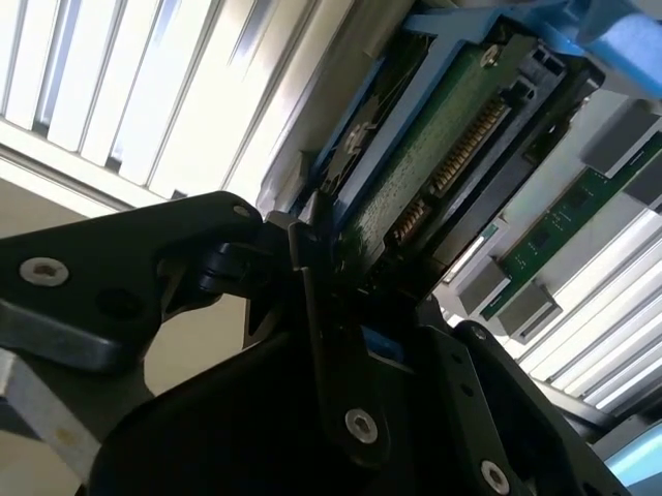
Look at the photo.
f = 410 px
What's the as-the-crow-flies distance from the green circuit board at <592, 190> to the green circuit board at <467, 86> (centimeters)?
approx. 17.3 centimetres
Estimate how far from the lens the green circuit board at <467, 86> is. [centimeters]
approx. 9.6 centimetres
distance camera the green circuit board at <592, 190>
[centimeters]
approx. 22.6 centimetres
